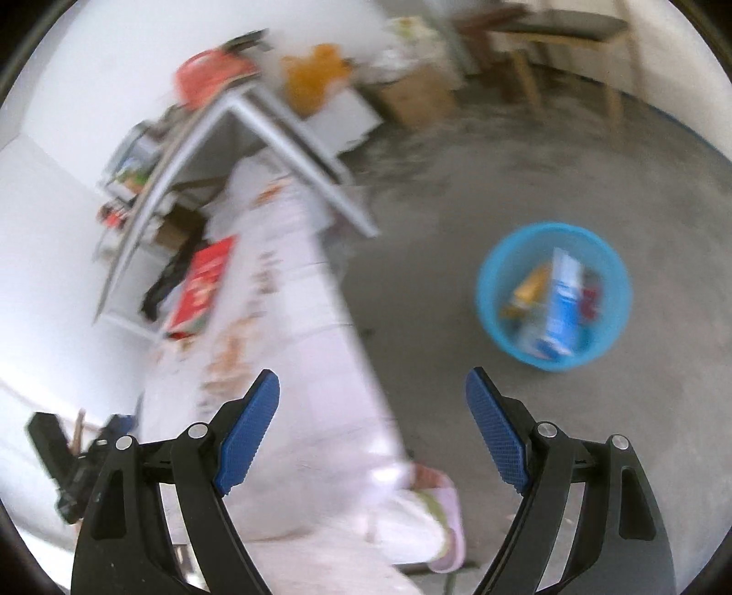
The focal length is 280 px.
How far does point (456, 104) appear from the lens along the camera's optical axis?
111.1cm

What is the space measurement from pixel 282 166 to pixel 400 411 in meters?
1.210

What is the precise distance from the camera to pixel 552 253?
16.99 inches

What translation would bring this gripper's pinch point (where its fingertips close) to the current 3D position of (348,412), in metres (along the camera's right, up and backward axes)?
(-0.020, -0.046, -0.072)

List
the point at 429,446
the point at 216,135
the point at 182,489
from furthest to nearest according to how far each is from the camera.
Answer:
the point at 216,135 > the point at 429,446 > the point at 182,489

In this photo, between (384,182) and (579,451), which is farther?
(384,182)

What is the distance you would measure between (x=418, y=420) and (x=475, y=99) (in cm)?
139.5

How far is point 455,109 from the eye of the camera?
1093mm

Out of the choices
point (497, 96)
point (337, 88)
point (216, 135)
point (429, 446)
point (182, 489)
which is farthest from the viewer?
point (216, 135)

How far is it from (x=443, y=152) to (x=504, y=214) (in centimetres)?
45.3

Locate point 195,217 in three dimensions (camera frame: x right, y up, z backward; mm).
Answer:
(-1251, 598, -1630)

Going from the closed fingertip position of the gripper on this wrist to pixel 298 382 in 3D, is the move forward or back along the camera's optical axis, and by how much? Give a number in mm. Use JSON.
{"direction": "forward", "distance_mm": 90}

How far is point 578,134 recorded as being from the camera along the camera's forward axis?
2.140 ft

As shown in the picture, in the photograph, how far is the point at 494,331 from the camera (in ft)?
1.331

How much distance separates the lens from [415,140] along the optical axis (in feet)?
3.750

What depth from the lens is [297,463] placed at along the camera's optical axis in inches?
6.98

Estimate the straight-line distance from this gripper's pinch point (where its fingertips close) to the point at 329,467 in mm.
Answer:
93

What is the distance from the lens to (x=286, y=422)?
0.664ft

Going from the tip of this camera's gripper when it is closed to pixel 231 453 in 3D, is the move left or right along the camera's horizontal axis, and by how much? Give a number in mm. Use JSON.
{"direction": "left", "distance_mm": 43}

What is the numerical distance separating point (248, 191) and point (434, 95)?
999mm

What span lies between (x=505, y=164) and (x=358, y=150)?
0.901 m

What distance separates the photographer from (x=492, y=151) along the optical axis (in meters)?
0.845

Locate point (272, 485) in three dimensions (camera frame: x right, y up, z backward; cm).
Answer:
(-8.1, -14.5, -18.0)

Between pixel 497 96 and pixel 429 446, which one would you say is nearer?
pixel 429 446

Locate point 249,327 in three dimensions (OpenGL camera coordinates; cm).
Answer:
(-13.9, -2.7, -29.4)

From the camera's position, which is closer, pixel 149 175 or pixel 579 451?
pixel 579 451

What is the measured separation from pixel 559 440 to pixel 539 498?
0.024 metres
